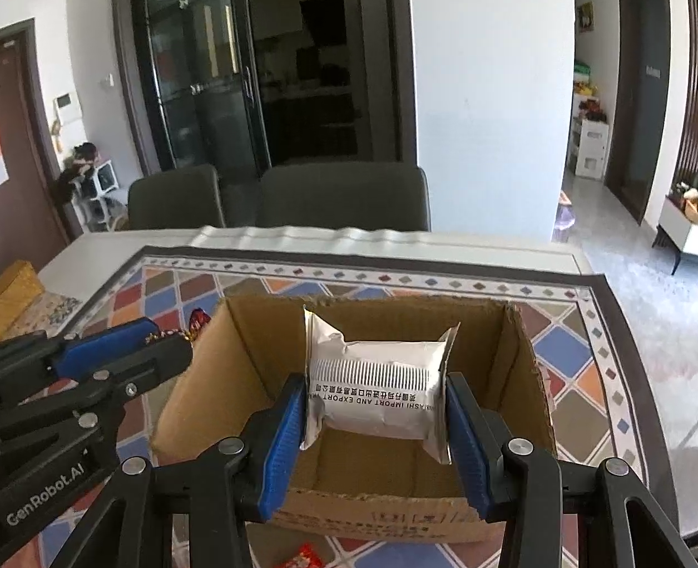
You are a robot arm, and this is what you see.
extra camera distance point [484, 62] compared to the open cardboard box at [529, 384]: 771 millimeters.
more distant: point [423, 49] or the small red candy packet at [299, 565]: Point [423, 49].
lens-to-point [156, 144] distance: 1655 millimeters.
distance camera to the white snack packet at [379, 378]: 101 millimeters.
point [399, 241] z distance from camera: 605 millimeters.
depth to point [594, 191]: 2446 millimeters.
